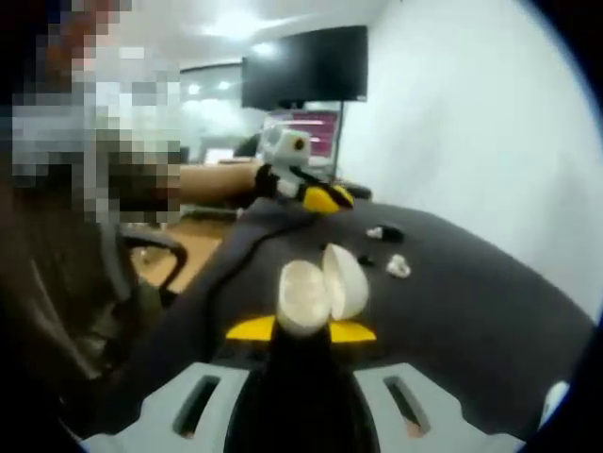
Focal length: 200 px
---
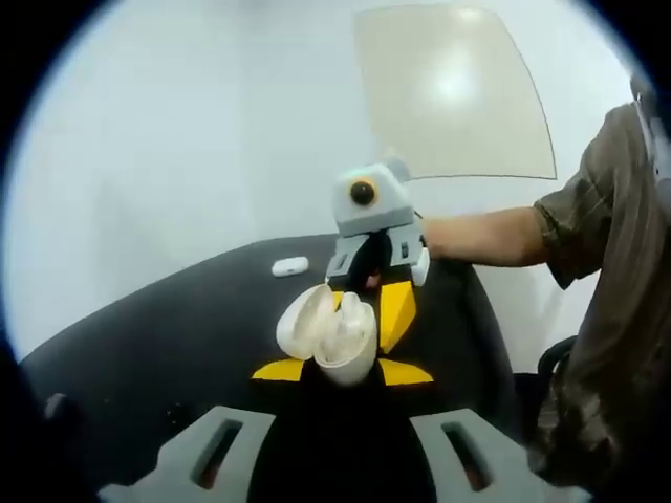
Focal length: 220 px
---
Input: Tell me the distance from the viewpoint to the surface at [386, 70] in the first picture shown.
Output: 103.6 cm.
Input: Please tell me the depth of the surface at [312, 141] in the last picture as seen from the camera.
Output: 64.8 cm.
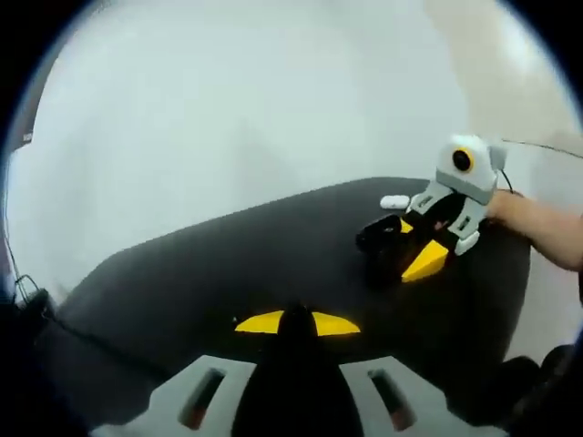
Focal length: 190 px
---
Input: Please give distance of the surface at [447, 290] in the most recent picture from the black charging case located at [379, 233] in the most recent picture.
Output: 8.4 cm.
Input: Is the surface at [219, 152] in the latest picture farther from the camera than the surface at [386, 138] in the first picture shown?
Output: Nope.
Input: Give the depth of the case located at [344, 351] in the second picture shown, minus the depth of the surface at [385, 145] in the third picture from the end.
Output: -108.7 cm.
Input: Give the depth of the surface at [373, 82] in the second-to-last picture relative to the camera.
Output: 52.9 cm.
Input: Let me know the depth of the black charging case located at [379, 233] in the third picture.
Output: 16.3 cm.
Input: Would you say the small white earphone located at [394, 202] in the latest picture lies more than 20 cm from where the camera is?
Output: Yep.
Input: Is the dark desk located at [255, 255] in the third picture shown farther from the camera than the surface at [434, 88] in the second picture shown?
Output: Nope.
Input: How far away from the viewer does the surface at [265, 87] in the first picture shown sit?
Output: 77.1 cm.
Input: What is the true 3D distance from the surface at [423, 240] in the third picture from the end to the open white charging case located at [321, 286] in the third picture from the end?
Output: 33.1 cm.
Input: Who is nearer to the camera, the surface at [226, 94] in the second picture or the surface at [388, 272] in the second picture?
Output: The surface at [388, 272] in the second picture.
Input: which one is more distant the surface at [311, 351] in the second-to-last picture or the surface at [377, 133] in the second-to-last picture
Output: The surface at [377, 133] in the second-to-last picture.
